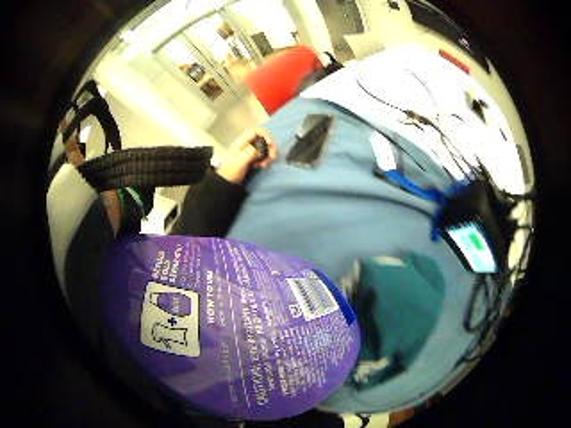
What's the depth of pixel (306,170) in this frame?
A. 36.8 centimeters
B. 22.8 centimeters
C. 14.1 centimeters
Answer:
B.
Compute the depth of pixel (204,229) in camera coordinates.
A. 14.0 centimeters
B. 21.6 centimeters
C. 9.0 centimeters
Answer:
B.
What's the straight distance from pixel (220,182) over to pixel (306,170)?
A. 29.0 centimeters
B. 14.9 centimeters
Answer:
B.
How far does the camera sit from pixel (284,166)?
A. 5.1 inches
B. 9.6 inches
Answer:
B.
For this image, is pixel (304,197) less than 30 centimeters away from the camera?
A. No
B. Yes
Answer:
B.
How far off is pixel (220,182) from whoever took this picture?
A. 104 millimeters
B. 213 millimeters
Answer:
B.
